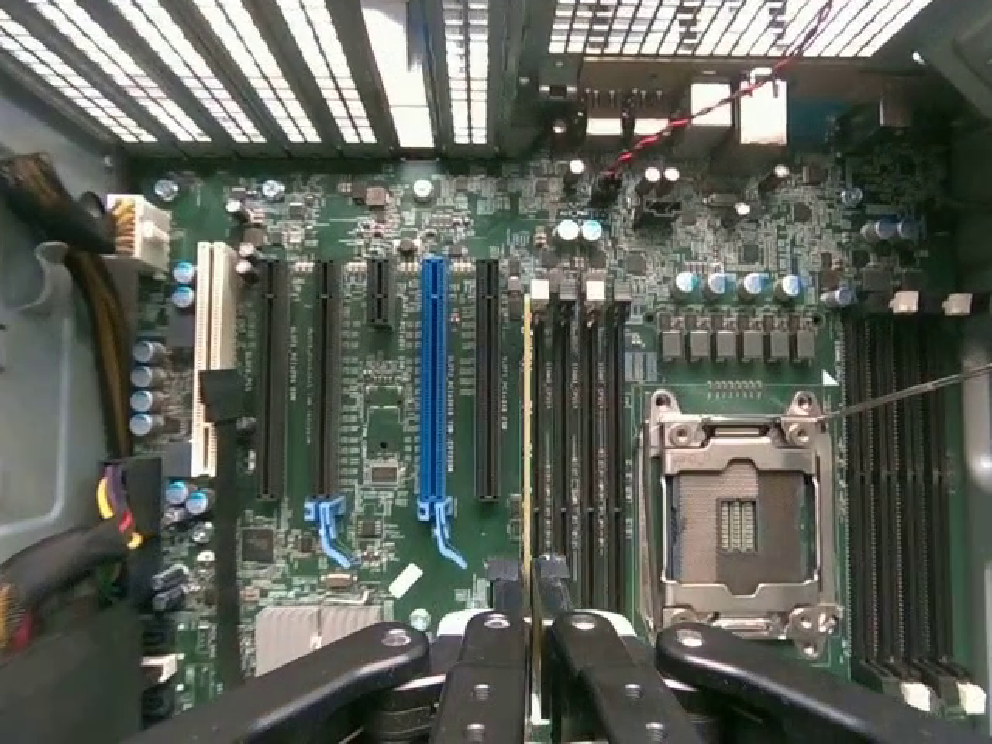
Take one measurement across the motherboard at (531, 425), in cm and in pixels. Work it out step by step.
Actual size ≈ 31.7 cm
Opposite edges: (140, 438), (953, 411)
Apparent size = √((953 - 140)² + (438 - 411)²) = 813 px
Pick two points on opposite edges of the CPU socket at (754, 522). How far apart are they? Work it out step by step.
Actual size ≈ 6.9 cm
Opposite edges: (654, 527), (832, 519)
Apparent size = √((832 - 654)² + (527 - 519)²) = 178 px
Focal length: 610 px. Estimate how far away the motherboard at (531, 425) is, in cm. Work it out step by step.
Depth = focal length · actual size / apparent size = 610 · 31.7 / 813 = 23.8 cm
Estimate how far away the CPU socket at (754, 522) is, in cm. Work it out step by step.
Depth = focal length · actual size / apparent size = 610 · 6.9 / 178 = 23.6 cm
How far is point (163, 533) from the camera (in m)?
0.230
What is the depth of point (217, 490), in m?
0.217
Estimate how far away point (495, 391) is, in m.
0.226
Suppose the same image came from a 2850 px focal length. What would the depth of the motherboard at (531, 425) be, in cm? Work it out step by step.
Depth = focal length · actual size / apparent size = 2850 · 31.7 / 813 = 111.1 cm
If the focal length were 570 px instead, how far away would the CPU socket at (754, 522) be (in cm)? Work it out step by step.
Depth = focal length · actual size / apparent size = 570 · 6.9 / 178 = 22.1 cm
